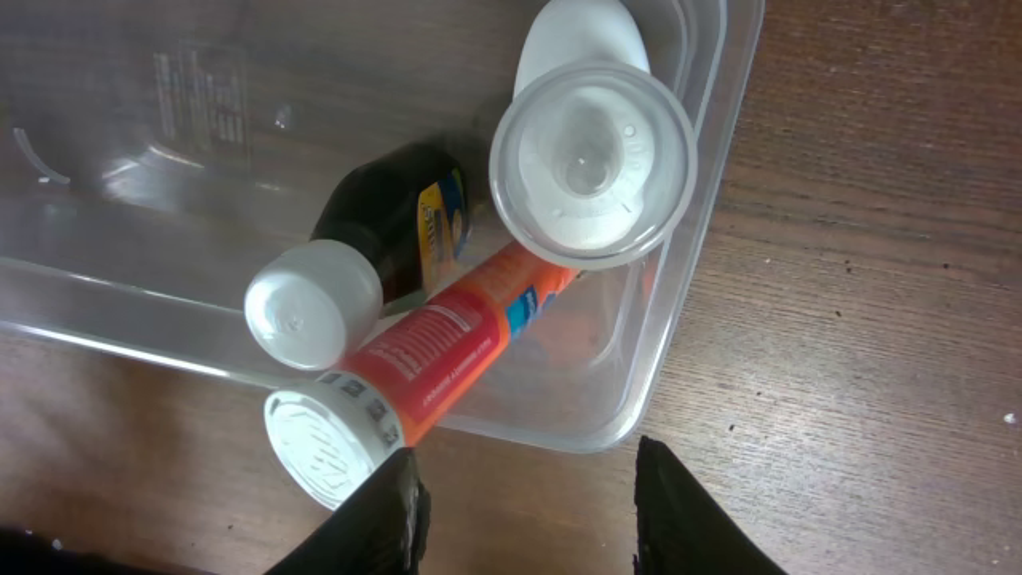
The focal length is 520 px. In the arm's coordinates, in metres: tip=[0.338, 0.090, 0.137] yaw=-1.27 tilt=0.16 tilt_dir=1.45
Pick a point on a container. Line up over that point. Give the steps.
Container: pixel (200, 109)
Going straight down, the gripper lands at: (545, 298)
Offset right in the image ≈ -0.163 m
Offset up in the image ≈ 0.058 m
Image right, in the arm's axes = (cos(yaw), sin(yaw)) = (cos(-1.27), sin(-1.27)) = (0.296, -0.955)
Image up, in the arm's axes = (-sin(yaw), cos(yaw)) = (0.955, 0.296)
Move = offset right · image right + offset up · image up = -0.163 · (0.296, -0.955) + 0.058 · (0.955, 0.296) = (0.007, 0.173) m
Goal = tip + move = (0.338, 0.090) + (0.007, 0.173) = (0.345, 0.263) m
Distance to move = √(0.007² + 0.173²) = 0.173 m
Lined up before the move (within 0.02 m)? 0.173 ≥ 0.02, so no
